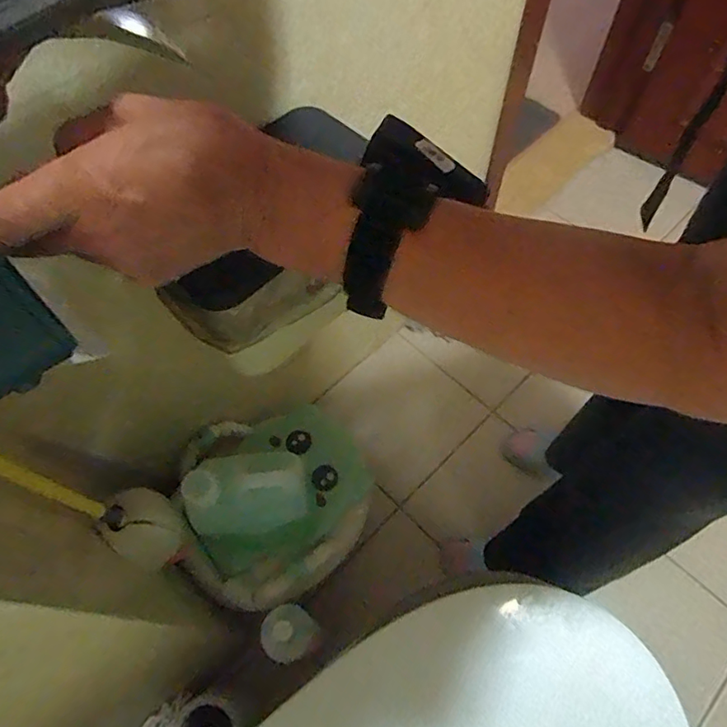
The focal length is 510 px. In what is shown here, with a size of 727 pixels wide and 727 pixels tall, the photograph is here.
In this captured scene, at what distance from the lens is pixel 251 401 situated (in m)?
0.90

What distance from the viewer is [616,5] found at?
4.531 feet

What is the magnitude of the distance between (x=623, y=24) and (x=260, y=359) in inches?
58.83

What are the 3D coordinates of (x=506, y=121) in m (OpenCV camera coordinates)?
(0.271, -0.459, 0.959)

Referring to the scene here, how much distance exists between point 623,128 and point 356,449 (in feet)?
4.19

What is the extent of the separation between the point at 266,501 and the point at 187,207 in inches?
19.66

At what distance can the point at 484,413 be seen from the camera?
1139mm

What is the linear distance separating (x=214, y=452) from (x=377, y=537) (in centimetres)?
36.4

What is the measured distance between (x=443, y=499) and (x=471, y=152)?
67.3 centimetres

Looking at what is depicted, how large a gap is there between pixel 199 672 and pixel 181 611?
14.1cm

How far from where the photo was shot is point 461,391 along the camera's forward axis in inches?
46.23

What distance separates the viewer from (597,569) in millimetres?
669

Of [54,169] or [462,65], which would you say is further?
[462,65]

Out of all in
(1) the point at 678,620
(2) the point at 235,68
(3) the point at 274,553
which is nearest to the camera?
(2) the point at 235,68

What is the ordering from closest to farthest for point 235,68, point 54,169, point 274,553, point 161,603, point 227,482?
point 54,169 < point 235,68 < point 227,482 < point 161,603 < point 274,553

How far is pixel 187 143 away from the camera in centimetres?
22.1

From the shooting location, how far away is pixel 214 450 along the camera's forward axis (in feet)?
2.87

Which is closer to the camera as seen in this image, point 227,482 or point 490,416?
point 227,482

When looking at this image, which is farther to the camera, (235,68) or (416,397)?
(416,397)

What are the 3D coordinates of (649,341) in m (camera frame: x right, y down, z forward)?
(0.126, -0.010, 0.223)

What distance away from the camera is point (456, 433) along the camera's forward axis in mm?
1122

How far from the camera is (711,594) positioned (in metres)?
1.02

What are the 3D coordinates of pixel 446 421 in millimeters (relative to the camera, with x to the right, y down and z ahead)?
(187, 131, 1139)
